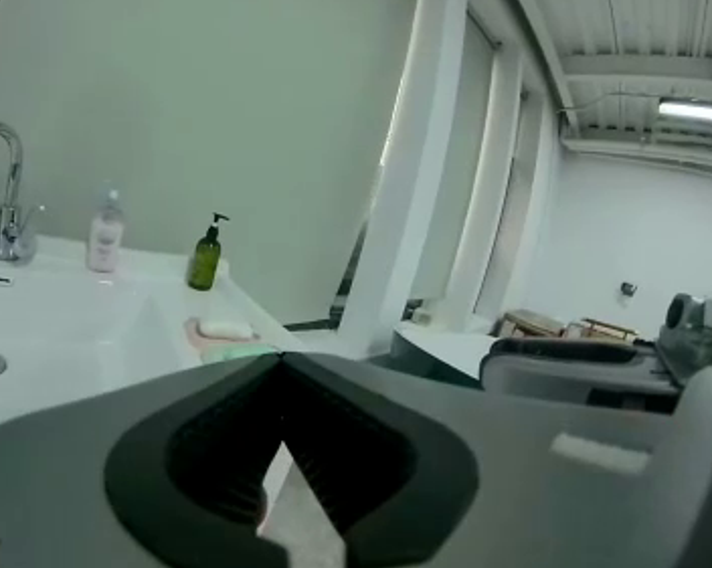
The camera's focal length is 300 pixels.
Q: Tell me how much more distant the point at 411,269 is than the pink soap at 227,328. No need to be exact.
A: The point at 411,269 sits 1.0 meters further back.
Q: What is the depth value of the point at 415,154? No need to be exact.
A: Around 1.3 meters.
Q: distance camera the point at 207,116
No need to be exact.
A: Its depth is about 0.7 meters.
